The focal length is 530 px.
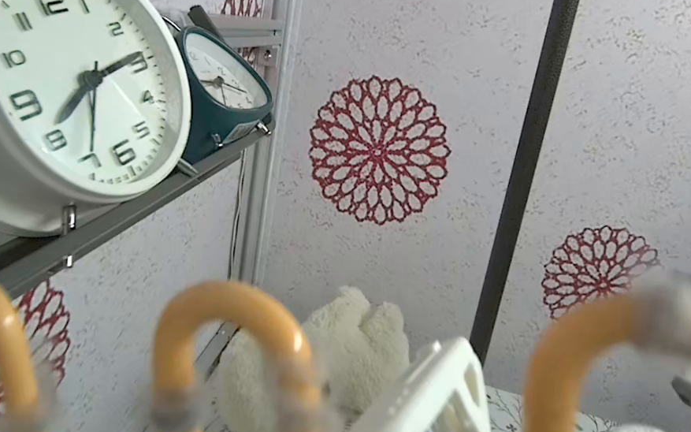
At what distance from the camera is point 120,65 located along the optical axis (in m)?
0.251

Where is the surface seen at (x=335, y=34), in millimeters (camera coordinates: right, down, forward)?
(-15, -248, 748)

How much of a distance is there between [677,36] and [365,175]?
465mm

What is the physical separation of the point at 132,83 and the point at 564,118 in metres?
0.633

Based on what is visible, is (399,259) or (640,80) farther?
(399,259)

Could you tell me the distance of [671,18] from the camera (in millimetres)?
661

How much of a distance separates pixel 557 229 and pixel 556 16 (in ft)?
1.610

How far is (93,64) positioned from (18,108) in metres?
0.043

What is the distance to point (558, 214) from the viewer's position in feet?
2.527

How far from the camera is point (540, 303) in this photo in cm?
81.4

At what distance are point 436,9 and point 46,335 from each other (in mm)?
573

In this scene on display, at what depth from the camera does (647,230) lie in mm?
750

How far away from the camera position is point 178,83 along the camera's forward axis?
0.269 meters

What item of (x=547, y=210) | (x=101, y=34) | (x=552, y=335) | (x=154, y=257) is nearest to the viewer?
(x=552, y=335)

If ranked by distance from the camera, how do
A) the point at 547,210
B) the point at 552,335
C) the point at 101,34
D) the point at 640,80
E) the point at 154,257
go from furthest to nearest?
1. the point at 547,210
2. the point at 640,80
3. the point at 154,257
4. the point at 101,34
5. the point at 552,335

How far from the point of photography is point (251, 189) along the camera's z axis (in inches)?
31.30

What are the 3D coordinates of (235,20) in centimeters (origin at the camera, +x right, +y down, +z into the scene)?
(-12.9, -21.7, 61.2)

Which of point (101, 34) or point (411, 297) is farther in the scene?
point (411, 297)

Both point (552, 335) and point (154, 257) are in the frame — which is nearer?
point (552, 335)

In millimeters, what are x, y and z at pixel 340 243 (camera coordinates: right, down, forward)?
(-7, 36, 836)

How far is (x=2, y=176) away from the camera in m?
0.211

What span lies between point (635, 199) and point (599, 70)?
184mm

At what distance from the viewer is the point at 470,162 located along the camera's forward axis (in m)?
0.759
